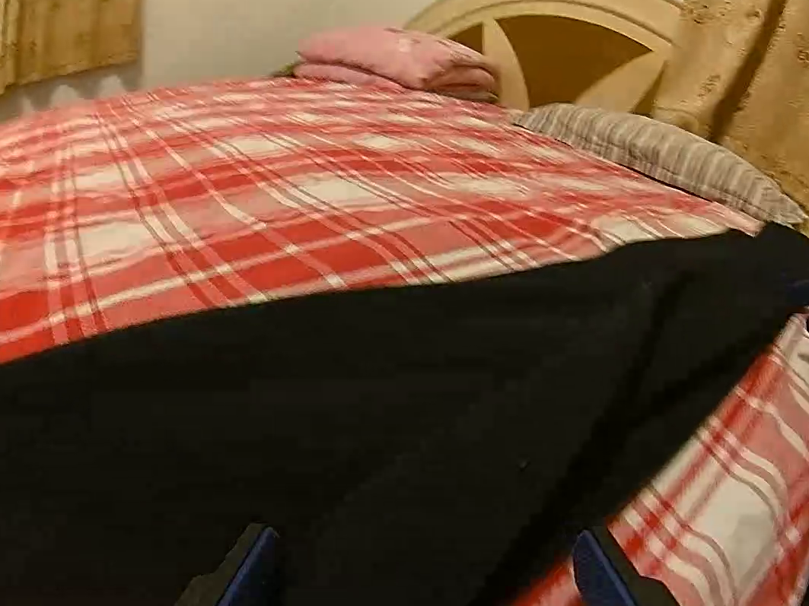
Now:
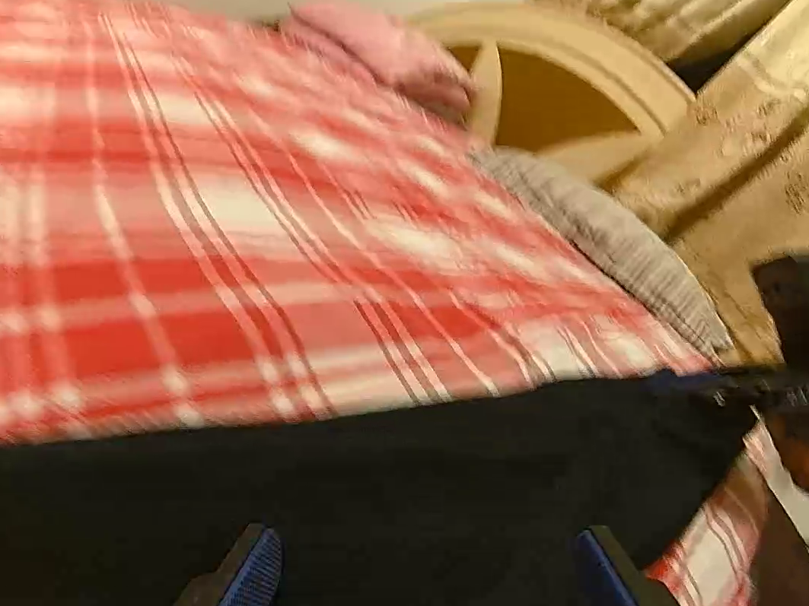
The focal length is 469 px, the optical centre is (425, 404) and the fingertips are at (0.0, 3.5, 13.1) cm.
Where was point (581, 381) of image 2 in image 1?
[649, 242]
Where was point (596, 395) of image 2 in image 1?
[666, 250]
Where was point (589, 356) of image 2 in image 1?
[656, 230]
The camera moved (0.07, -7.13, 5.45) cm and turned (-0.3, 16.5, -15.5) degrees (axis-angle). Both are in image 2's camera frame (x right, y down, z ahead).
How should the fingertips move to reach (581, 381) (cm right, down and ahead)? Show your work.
Same point in image 1: (649, 242)
Lens distortion: too large to triangulate
Depth ~ 30.0 cm
Right of the camera ~ 10.4 cm
Down from the camera ~ -1.5 cm
From the fingertips = (right, down, depth) - fingertips = (10.4, -1.5, 30.0) - (0.0, 3.5, 13.1) = (10.4, -5.0, 16.9) cm
Would closing now pinch that exact spot? no
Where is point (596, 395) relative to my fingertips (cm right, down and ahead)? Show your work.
Same point in image 1: (666, 250)
Lens distortion: too large to triangulate
Depth ~ 29.4 cm
Right of the camera ~ 11.3 cm
Down from the camera ~ -0.6 cm
From the fingertips = (right, down, depth) - fingertips = (11.3, -0.6, 29.4) - (0.0, 3.5, 13.1) = (11.3, -4.1, 16.3) cm
Would closing now pinch that exact spot? no
